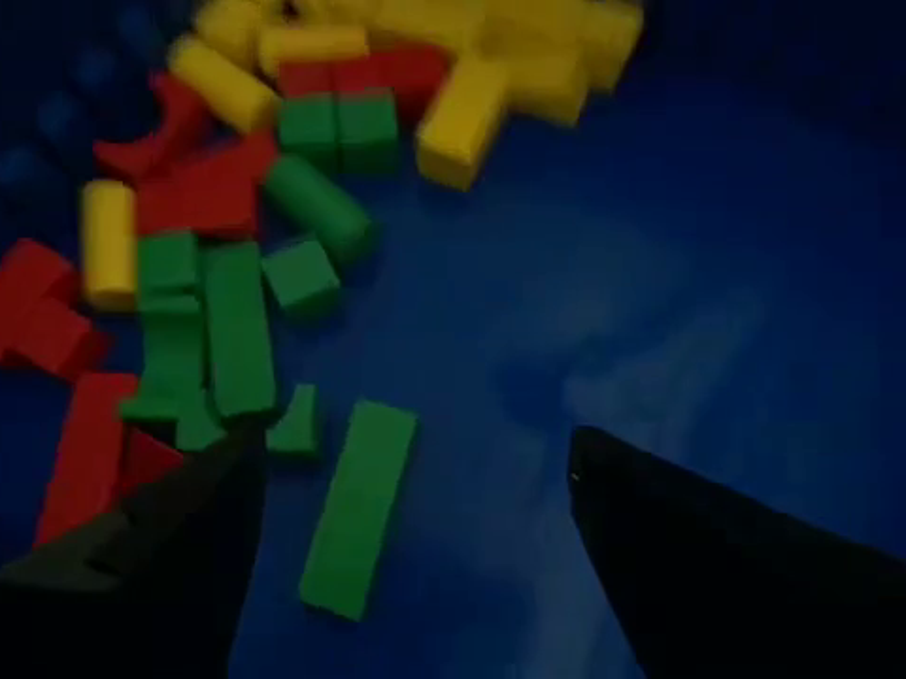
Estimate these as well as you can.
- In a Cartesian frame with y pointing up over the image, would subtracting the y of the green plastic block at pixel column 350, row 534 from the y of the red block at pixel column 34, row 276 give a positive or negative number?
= positive
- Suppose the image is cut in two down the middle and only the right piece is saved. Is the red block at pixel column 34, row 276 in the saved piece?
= no
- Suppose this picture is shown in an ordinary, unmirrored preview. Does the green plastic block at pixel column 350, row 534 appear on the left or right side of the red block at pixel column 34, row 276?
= right
